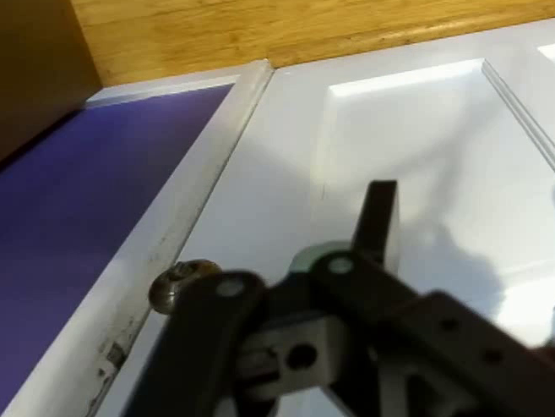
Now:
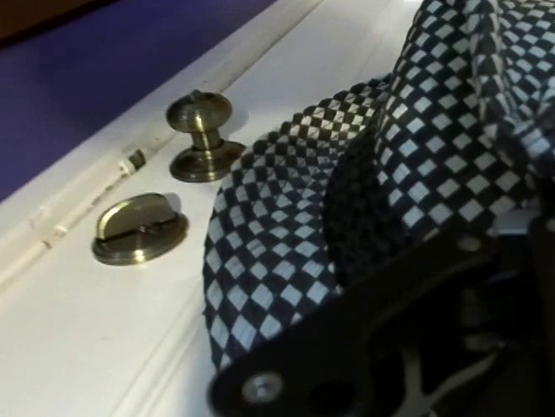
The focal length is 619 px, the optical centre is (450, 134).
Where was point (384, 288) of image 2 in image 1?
on the gripper
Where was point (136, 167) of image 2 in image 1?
[117, 365]
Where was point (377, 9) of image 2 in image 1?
[315, 112]
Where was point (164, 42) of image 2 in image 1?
[93, 199]
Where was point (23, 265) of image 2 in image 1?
out of view
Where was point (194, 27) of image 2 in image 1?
[122, 173]
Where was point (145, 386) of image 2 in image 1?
out of view
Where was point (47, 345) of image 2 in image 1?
out of view
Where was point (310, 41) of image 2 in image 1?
[258, 162]
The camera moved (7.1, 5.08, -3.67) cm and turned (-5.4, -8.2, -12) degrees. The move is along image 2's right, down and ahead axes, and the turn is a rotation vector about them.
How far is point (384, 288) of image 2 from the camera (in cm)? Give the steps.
Match in image 1: it moves with the camera, so can't triangulate
Depth by eye ≈ 10.6 cm
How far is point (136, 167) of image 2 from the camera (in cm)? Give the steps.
Match in image 1: (117, 365)
Lens distortion: small
Corrected for the turn = (117, 365) rotated by (5.4, 8.2, 12) degrees = (199, 230)
Disparity in x = 199 - 136 = 63 px
Pixels from centre = 199 - 450 = -251 px
Depth = (focal length · move right - pixels from centre · move ahead) / disparity = (619 · 7.1 - (-251) · (-3.67)) / 63 = (4394.9 - 921.17) / 63 = 3473.73 / 63 = 55.1 cm
